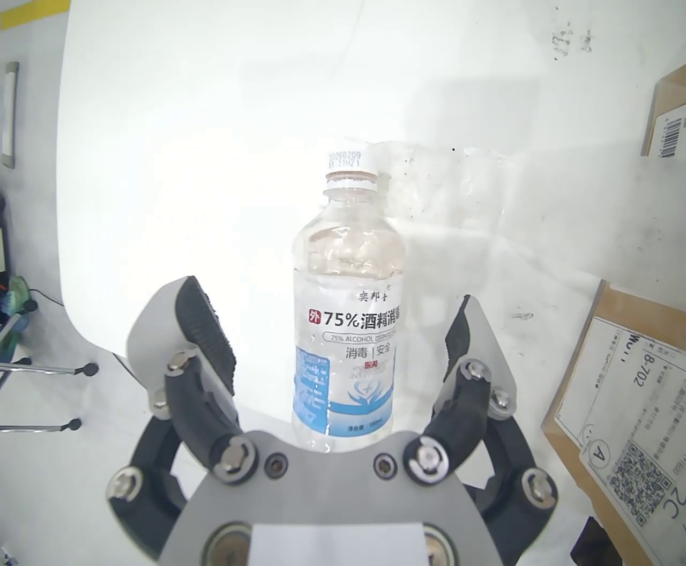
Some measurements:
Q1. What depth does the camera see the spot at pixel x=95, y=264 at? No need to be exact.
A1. ~24 centimetres.

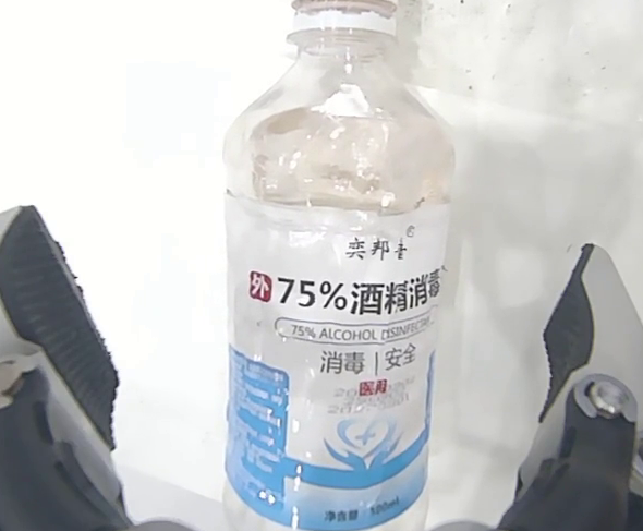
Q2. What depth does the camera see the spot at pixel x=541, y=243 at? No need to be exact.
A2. ~18 centimetres.

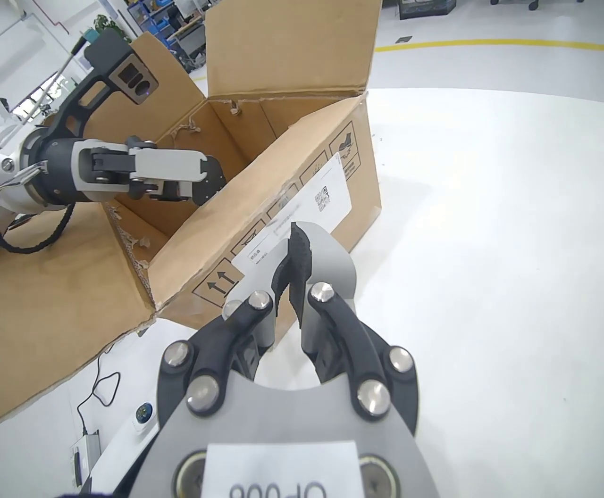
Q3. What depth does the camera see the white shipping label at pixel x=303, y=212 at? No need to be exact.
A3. ~19 centimetres.

